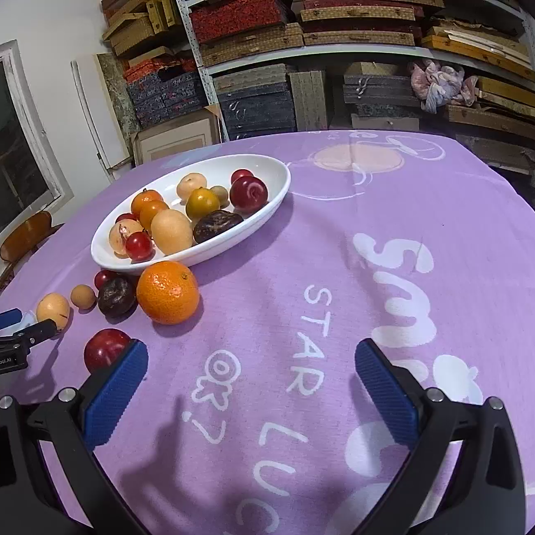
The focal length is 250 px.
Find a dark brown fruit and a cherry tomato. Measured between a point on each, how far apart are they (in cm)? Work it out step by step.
Dark brown fruit: at (214, 223), depth ≈ 22.7 cm
Cherry tomato: at (139, 246), depth ≈ 24.1 cm
Gap across the image ≈ 8.3 cm
Depth gap = 24.1 - 22.7 = 1.4 cm
Total distance = sqrt(gap across the image^2 + depth gap^2) = sqrt(8.3^2 + 1.4^2) = 8.4 cm
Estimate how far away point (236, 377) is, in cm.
14.9
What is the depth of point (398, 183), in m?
0.28
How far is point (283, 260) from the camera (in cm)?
21.9
